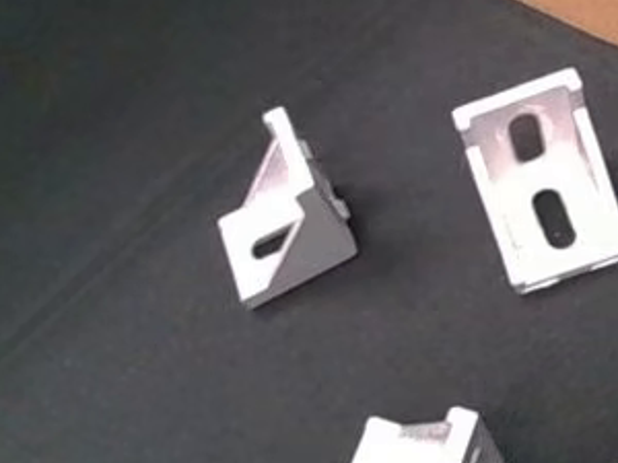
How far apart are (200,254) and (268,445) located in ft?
0.249

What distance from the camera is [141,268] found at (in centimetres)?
29.0

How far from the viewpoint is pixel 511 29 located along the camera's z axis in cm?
28.4

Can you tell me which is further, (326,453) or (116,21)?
(116,21)

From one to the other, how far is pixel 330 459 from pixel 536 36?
16.0 cm

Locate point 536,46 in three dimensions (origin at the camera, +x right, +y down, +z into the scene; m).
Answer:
(0.079, -0.065, 0.276)

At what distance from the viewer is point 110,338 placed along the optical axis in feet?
0.915

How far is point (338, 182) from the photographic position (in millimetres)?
277

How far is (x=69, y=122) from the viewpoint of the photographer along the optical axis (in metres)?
0.348

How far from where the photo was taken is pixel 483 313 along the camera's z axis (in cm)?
23.1

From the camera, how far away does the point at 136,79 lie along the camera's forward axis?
346 millimetres

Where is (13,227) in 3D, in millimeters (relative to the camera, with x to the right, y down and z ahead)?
(-114, -2, 326)

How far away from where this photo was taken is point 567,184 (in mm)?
233

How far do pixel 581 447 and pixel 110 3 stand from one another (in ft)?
0.957

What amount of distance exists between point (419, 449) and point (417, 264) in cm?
6.5

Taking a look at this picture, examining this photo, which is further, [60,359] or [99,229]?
[99,229]

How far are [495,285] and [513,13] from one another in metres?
0.111

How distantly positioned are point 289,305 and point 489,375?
0.225ft

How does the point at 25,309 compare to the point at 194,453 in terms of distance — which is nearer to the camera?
the point at 194,453

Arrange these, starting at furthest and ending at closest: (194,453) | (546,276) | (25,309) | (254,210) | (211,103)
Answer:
(211,103)
(25,309)
(254,210)
(194,453)
(546,276)

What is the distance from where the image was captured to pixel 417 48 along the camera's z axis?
11.68 inches

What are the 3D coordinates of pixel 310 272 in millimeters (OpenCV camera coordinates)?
(1, 13, 254)

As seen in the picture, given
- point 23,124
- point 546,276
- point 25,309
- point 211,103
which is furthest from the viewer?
point 23,124
